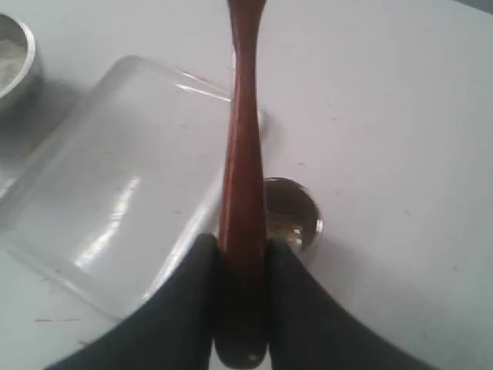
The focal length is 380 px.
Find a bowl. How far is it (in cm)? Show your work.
Position in the image: (12, 28)
Edges: (21, 21), (21, 100)
Size in the image = 100 - 21 = 79 px
Actual size ≈ 8.9 cm
Distance = focal length * actual size / size in the image = 380 * 8.9 / 79 = 42.8 cm
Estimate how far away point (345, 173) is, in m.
0.409
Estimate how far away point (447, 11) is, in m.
0.523
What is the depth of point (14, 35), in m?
0.428
